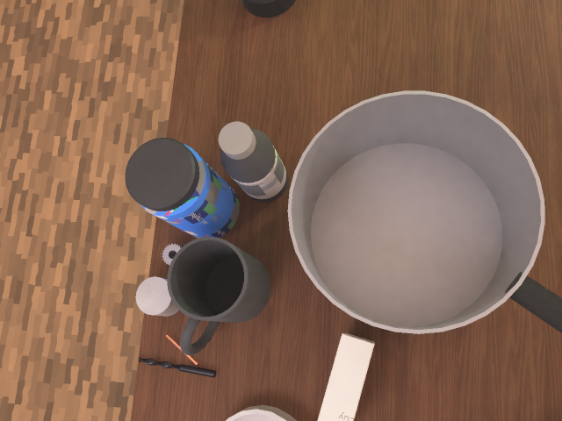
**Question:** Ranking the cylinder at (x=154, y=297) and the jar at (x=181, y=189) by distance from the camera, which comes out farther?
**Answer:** The cylinder.

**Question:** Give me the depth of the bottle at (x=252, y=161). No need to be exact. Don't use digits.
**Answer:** Forty-six centimetres.

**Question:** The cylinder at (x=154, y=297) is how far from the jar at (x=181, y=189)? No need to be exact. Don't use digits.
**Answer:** Fifteen centimetres.

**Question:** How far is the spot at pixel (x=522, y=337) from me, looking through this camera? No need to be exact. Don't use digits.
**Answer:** Forty-nine centimetres.

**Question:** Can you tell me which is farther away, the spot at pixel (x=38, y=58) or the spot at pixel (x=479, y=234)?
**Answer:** The spot at pixel (x=38, y=58).

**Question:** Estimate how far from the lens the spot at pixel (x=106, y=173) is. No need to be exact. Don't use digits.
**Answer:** One hundred thirty centimetres.

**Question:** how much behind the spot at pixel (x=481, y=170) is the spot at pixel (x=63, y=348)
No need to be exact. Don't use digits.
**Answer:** Seventy-one centimetres.

